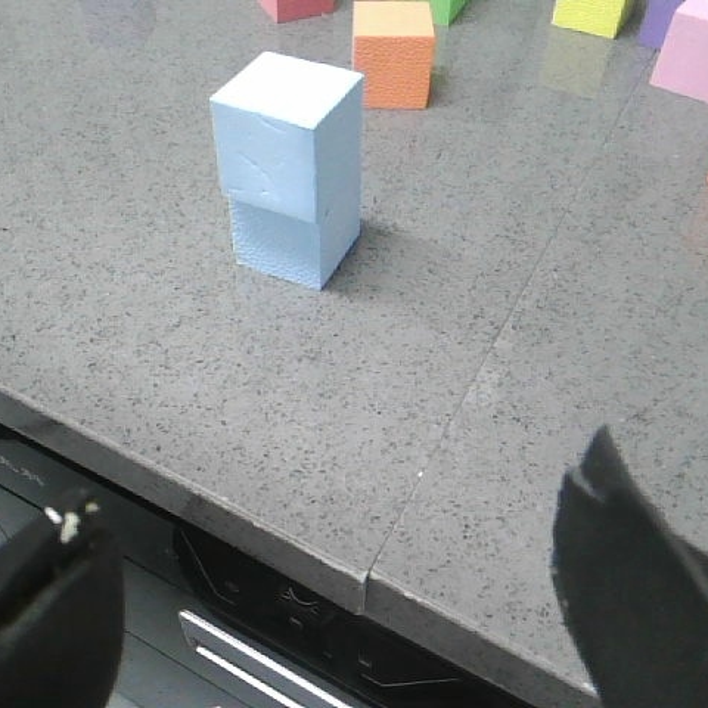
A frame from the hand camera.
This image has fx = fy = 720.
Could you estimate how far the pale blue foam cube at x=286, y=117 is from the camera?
About 14 inches from the camera.

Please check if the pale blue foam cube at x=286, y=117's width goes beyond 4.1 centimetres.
yes

